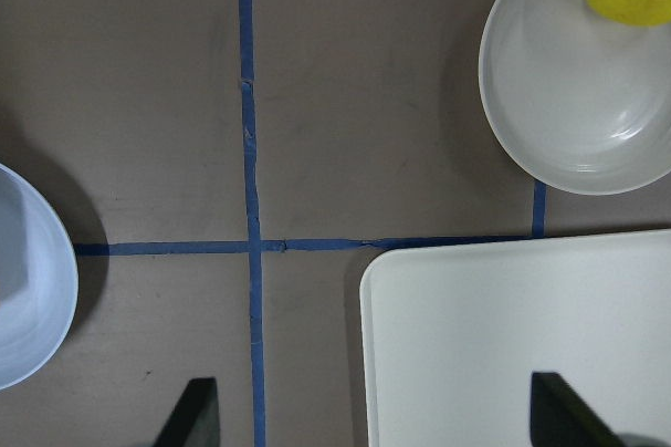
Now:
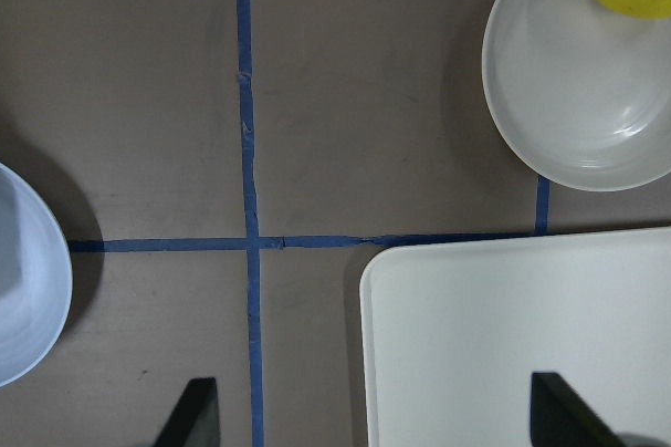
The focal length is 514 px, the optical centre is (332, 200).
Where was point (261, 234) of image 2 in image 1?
[263, 237]
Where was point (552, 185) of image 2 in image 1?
[548, 189]
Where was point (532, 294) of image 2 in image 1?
[529, 296]
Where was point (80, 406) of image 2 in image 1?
[85, 407]
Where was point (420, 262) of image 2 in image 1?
[419, 265]
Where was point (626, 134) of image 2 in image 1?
[621, 138]
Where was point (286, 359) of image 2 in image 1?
[288, 360]
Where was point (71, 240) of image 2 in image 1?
[76, 243]
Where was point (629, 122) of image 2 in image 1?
[624, 126]
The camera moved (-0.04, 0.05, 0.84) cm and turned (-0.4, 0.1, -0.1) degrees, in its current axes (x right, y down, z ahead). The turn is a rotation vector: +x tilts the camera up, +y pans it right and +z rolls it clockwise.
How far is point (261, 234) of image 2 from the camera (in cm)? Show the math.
Match in image 1: (263, 237)
Lens distortion: small
Without the rotation = (263, 237) rotated by (0.4, -0.1, 0.1) degrees = (262, 233)
Parallax in x = 262 - 261 = 1 px, too small to triangulate
Estimated depth ≈ 41.8 cm
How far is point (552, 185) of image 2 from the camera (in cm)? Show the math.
Match in image 1: (548, 189)
Lens distortion: small
Without the rotation = (548, 189) rotated by (0.4, -0.1, 0.1) degrees = (547, 186)
Parallax in x = 547 - 552 = -5 px, too small to triangulate
Estimated depth ≈ 42.1 cm
